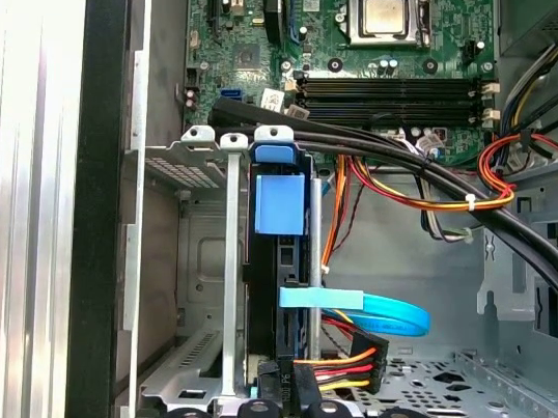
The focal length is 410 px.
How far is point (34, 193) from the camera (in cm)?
34.9
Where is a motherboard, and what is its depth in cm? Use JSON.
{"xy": [380, 47], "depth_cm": 32.9}
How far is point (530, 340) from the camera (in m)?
0.277
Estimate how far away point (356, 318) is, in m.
0.214
